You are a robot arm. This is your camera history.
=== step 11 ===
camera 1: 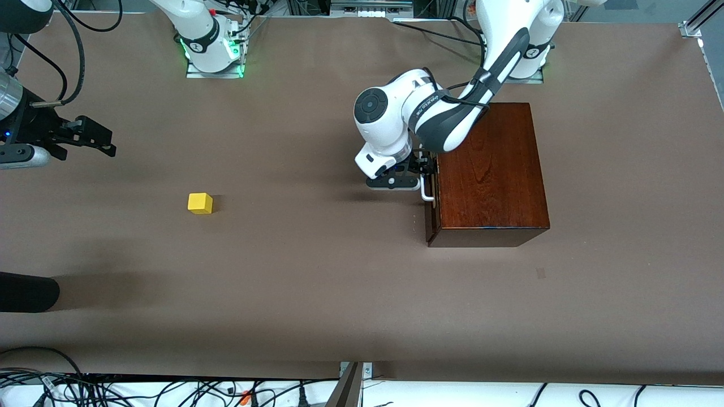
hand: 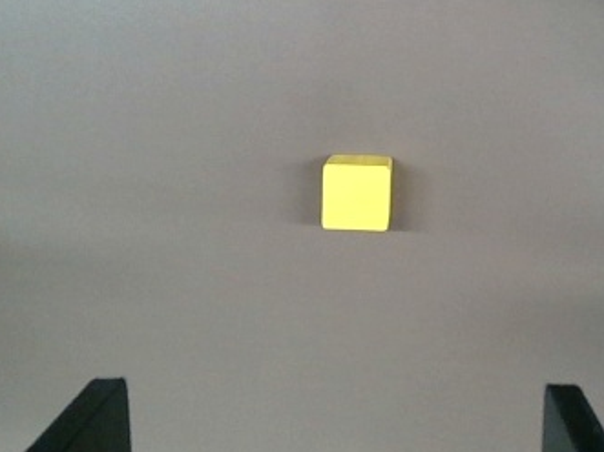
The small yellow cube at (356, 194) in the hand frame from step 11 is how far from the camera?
0.519 metres.
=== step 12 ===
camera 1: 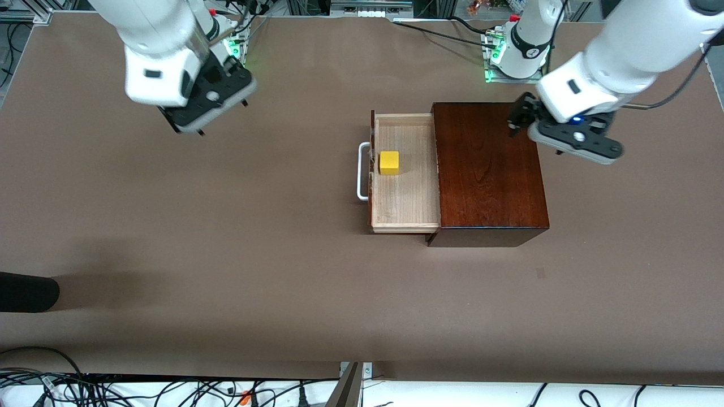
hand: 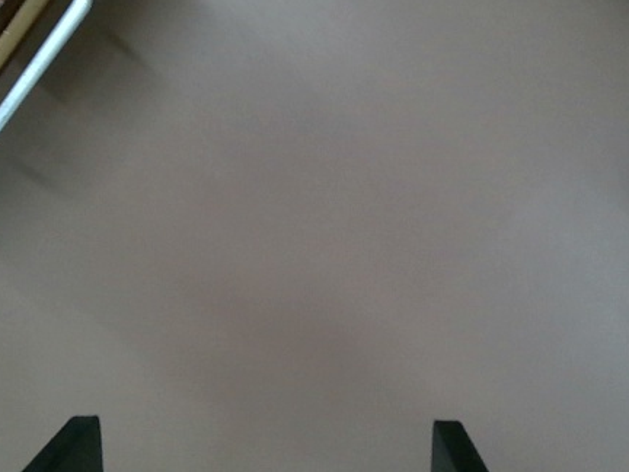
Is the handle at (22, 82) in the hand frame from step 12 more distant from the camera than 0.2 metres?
Yes.
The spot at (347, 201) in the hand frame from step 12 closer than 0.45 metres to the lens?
No.
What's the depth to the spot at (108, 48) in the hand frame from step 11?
Close to 0.578 metres.
